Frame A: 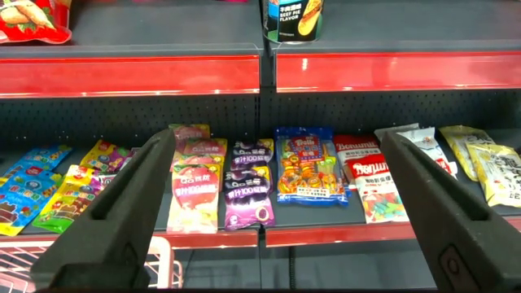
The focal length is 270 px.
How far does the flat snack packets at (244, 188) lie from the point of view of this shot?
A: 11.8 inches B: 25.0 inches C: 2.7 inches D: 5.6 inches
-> B
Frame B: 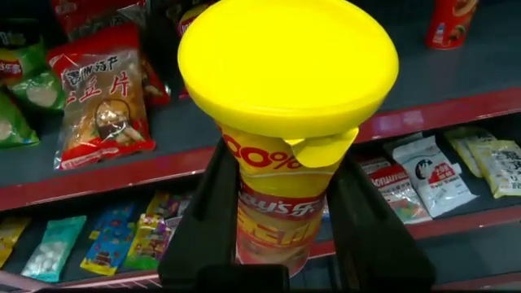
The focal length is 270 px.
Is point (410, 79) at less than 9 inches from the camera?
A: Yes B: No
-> B
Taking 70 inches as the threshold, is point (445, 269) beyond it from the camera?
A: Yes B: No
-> B
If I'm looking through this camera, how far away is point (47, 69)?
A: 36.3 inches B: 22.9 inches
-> B
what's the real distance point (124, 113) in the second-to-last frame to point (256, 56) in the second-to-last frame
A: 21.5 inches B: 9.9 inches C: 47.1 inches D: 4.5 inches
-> A
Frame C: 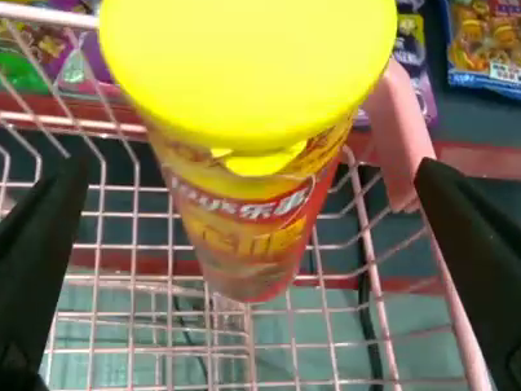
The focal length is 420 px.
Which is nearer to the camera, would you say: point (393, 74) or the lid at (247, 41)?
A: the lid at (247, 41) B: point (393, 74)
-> A
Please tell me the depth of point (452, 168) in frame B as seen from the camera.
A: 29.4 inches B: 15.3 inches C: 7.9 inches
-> A
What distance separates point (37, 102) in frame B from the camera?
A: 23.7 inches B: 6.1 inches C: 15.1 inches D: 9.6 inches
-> A
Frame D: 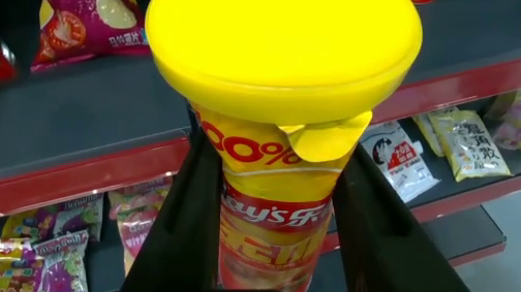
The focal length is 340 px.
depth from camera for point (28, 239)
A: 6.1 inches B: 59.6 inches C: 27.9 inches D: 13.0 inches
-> C
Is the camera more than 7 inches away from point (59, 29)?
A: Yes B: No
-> A
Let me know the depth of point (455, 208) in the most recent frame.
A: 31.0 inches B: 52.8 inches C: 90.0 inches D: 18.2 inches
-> A
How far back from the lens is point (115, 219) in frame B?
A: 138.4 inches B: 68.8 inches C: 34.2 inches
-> C
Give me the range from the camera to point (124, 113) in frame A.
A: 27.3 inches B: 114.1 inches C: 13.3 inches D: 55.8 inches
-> A
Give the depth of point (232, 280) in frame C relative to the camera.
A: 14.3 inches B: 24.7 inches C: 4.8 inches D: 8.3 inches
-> D
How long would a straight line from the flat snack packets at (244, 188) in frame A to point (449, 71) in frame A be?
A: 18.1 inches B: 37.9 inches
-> A
